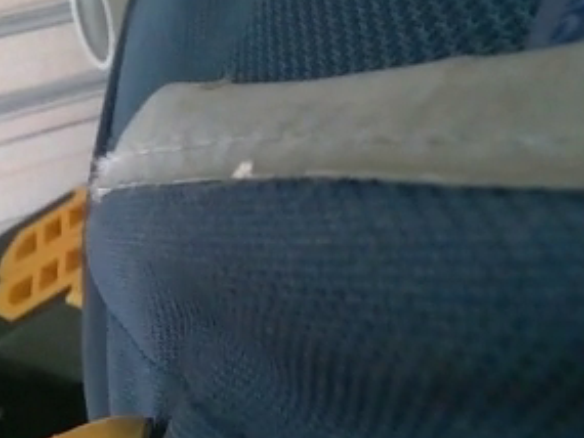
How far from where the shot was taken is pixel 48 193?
2.407ft

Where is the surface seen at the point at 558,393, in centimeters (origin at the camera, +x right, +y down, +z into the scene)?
(1.6, 1.1, 5.4)

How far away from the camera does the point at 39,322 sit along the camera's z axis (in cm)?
23.8

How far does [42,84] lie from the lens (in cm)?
70.1

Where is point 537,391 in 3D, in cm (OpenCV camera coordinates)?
(1.5, 1.1, 5.5)

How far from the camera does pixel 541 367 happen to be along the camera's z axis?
5.4cm

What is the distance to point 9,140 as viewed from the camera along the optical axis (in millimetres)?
699

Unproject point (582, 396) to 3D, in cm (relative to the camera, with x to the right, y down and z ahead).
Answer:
(1.7, 1.1, 5.3)

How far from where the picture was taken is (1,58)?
2.212ft

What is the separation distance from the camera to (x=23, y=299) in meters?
0.251

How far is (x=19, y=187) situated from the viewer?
2.350ft

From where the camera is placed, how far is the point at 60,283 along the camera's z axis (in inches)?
9.45
